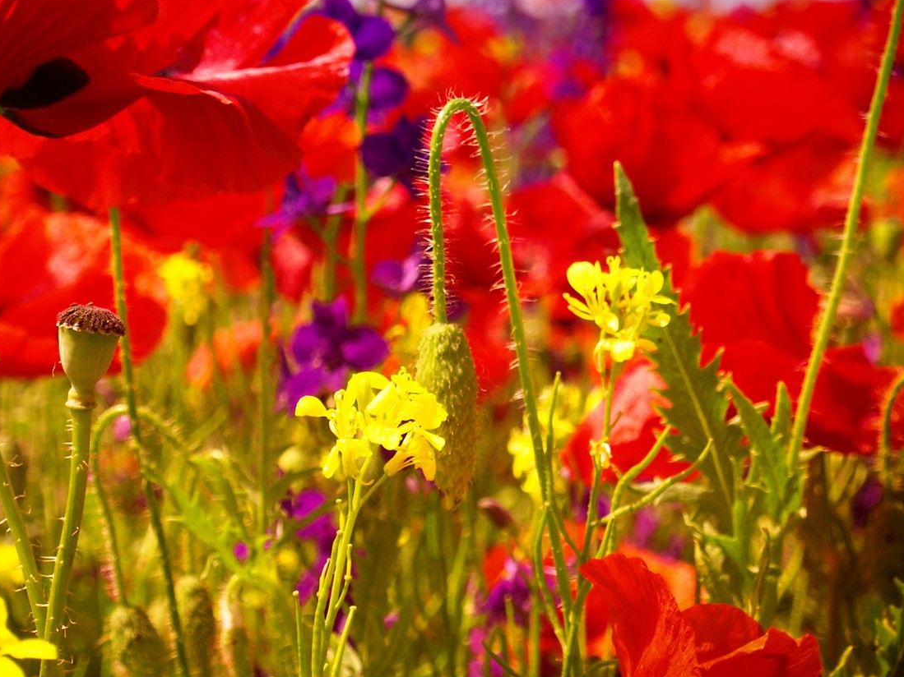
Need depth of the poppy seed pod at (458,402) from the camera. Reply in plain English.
Around 167 millimetres.

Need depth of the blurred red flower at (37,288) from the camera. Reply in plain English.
Around 263 millimetres.

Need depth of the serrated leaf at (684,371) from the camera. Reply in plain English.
Around 198 millimetres.

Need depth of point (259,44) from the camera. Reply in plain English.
Around 220 millimetres.

